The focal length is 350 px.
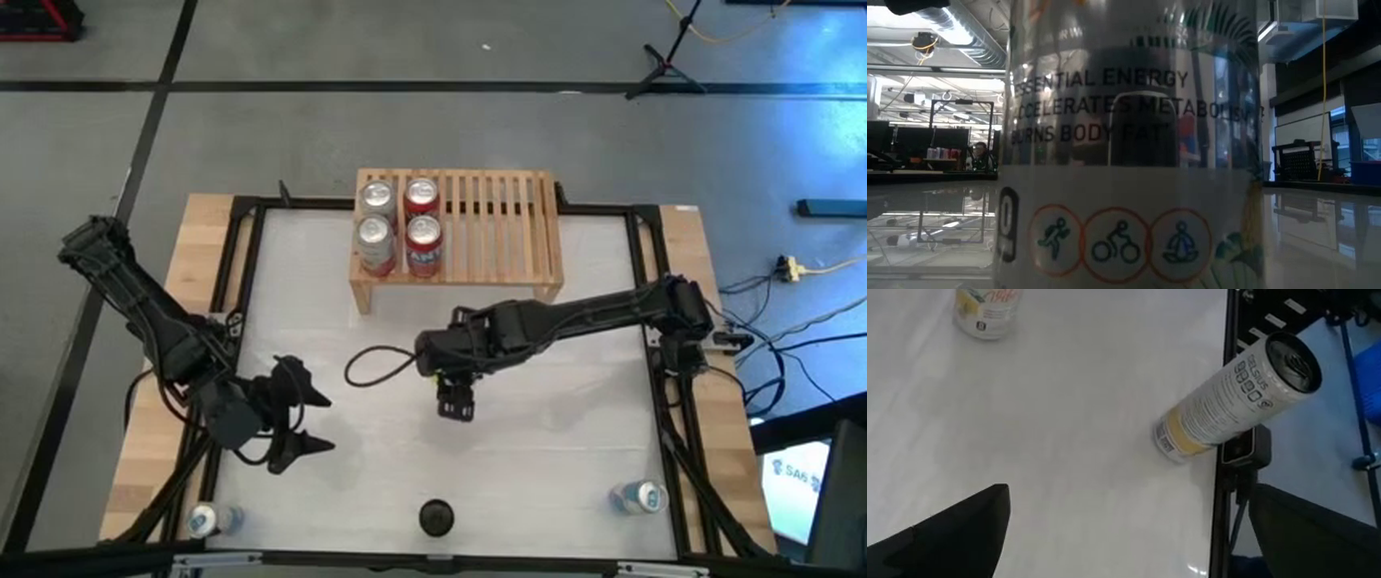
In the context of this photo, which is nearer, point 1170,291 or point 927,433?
point 927,433

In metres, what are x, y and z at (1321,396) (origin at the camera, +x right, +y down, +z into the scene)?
(1.138, -0.216, 2.127)

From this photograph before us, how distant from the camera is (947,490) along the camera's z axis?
265 mm

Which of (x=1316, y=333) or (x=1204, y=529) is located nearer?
(x=1204, y=529)

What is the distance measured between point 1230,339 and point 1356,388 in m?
2.257

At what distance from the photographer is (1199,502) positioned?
0.378 meters

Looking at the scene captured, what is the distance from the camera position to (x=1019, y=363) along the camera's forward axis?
0.341 meters

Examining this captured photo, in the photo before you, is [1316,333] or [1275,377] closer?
[1275,377]

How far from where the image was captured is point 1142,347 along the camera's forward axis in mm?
429

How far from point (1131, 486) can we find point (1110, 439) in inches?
2.01

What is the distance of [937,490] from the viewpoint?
0.860 ft

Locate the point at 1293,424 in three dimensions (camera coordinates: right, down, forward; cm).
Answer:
(87.1, -4.7, 189.0)

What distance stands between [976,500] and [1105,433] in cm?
26.8

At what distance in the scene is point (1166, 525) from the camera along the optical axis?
348 mm

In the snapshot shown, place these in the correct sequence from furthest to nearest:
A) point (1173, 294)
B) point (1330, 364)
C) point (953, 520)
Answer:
point (1330, 364), point (1173, 294), point (953, 520)

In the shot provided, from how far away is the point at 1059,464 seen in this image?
319 millimetres

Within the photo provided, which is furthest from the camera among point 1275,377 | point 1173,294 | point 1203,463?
point 1173,294

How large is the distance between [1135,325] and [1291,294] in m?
0.410

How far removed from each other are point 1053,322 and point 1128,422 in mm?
138

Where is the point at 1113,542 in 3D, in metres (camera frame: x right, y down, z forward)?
(-0.010, 0.098, 0.315)

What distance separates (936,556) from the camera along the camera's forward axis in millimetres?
66

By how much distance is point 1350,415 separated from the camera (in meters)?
2.193

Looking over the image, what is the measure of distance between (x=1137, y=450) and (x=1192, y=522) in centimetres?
9.2
